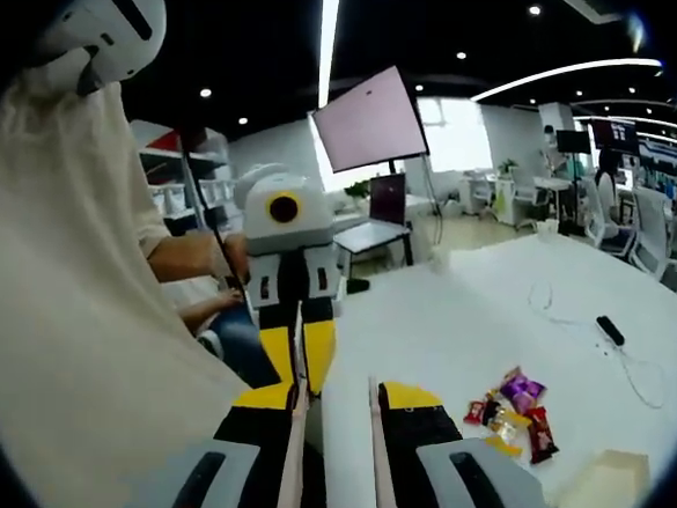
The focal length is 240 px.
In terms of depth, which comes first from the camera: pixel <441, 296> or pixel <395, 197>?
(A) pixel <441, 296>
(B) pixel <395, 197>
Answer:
A
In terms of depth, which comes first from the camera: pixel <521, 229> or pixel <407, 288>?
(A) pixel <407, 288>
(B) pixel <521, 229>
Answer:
A
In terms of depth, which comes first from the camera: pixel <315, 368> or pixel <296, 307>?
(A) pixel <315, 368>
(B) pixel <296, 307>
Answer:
A
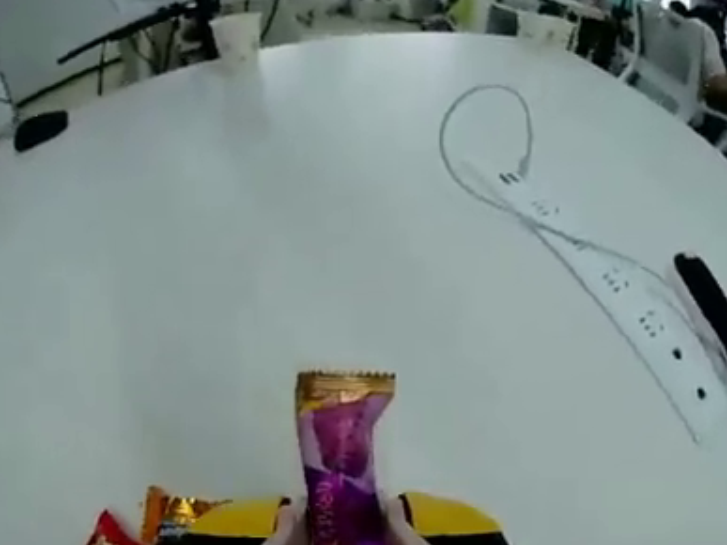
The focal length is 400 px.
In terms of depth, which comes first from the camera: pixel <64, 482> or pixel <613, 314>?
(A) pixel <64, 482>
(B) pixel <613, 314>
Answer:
A
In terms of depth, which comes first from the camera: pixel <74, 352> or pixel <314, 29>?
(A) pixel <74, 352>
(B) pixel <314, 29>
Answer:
A
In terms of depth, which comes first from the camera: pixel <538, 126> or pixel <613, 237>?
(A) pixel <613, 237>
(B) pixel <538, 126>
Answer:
A
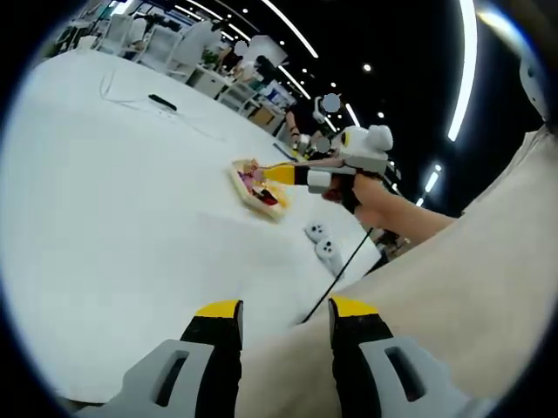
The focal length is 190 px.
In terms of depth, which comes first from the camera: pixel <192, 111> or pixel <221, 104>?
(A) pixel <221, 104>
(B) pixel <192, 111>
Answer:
B
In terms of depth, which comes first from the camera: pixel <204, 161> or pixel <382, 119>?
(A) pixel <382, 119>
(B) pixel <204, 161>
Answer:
B
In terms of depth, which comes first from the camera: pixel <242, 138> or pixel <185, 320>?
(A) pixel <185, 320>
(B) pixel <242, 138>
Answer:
A
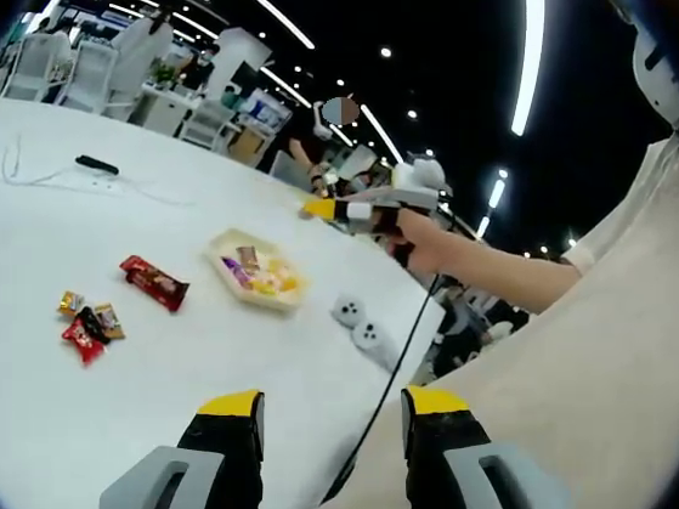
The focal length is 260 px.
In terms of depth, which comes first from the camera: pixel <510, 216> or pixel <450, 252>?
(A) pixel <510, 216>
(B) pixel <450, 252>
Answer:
B
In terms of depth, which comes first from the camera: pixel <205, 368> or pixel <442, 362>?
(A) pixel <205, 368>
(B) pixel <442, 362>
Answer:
A
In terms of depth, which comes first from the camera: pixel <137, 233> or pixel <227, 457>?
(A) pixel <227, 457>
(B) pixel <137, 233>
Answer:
A
